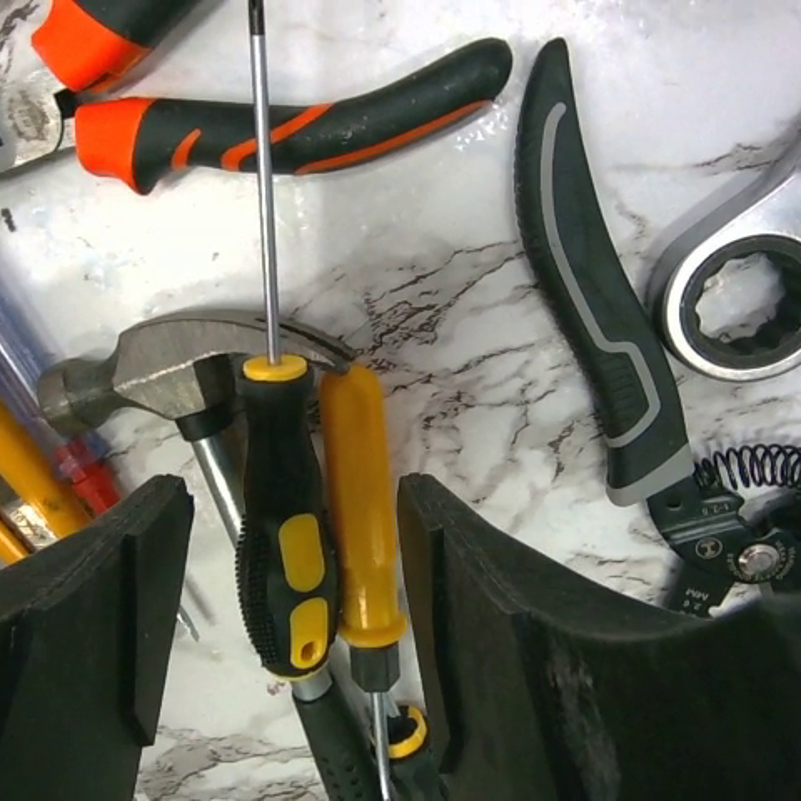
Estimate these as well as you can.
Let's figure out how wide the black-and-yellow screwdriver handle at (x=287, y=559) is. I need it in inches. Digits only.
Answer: 0.7
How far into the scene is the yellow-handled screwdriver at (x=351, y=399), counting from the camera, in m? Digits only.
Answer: 0.156
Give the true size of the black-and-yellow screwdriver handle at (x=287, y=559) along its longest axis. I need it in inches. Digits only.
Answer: 3.1
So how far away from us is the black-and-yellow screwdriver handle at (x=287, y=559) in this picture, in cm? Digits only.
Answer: 15.0
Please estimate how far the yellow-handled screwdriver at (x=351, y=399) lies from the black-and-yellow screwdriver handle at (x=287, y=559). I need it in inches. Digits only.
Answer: 1.6
